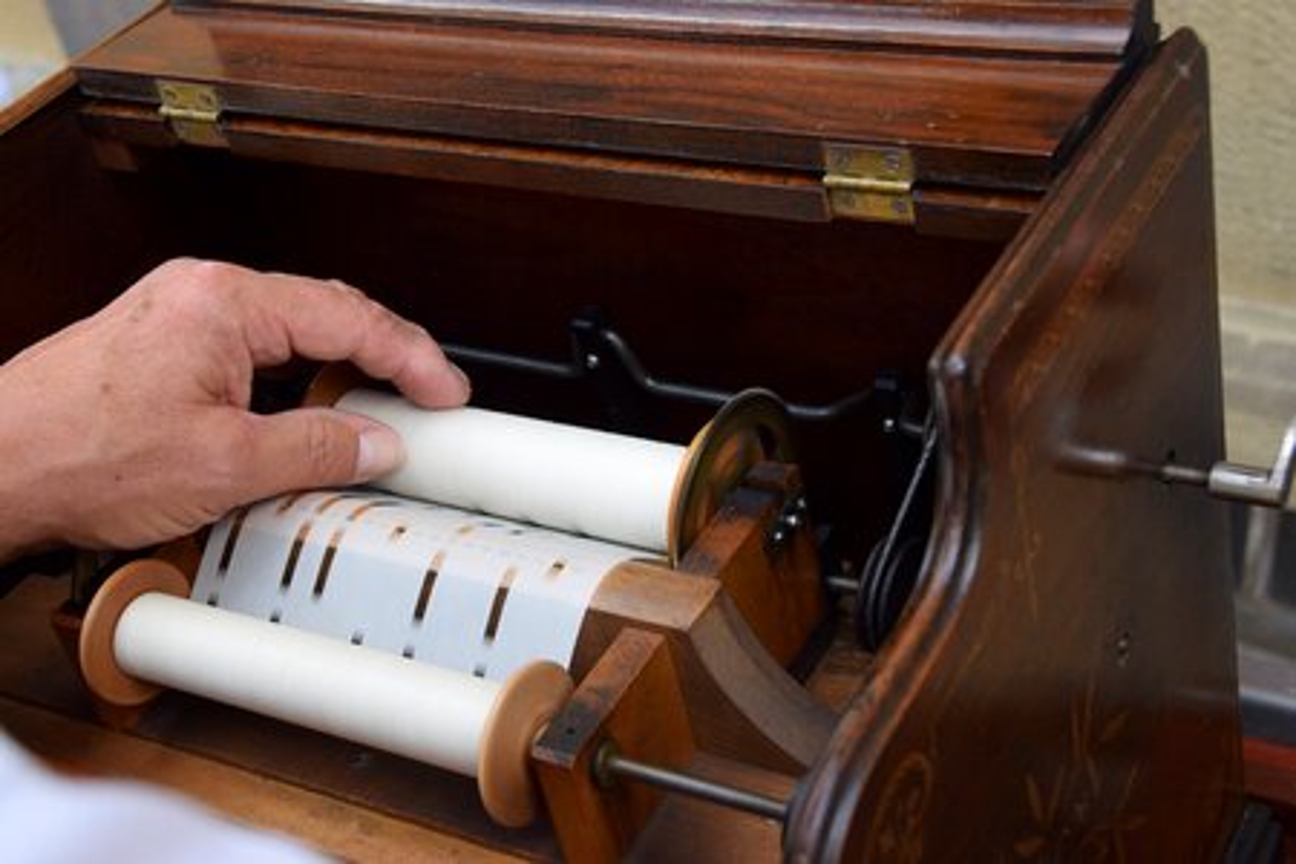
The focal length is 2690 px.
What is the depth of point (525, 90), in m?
1.07
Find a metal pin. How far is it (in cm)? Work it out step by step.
Position in the image: (681, 784)
Edges: (594, 758), (784, 810)
Size in pixels = √((784 - 594)² + (810 - 758)²) = 197 px
Real size ≈ 6.8 cm
Distance from the camera = focal length × real size / size in pixels = 2690 × 6.8 / 197 = 92.9 cm
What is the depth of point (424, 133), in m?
1.10
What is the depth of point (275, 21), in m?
1.17
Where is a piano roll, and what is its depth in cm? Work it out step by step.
Position in the image: (318, 681)
Edges: (87, 617), (531, 738)
Size in pixels = √((531 - 87)² + (738 - 617)²) = 460 px
Real size ≈ 16.6 cm
Distance from the camera = focal length × real size / size in pixels = 2690 × 16.6 / 460 = 97.1 cm
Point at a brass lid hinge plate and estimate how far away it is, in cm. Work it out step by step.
Position in the image: (868, 182)
Edges: (825, 165), (911, 200)
Size in pixels = √((911 - 825)² + (200 - 165)²) = 93 px
Real size ≈ 3.4 cm
Distance from the camera = focal length × real size / size in pixels = 2690 × 3.4 / 93 = 98.3 cm
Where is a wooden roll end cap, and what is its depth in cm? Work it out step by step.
Position in the image: (516, 741)
Edges: (496, 819), (540, 663)
Size in pixels = √((540 - 496)² + (819 - 663)²) = 162 px
Real size ≈ 5.6 cm
Distance from the camera = focal length × real size / size in pixels = 2690 × 5.6 / 162 = 93.0 cm
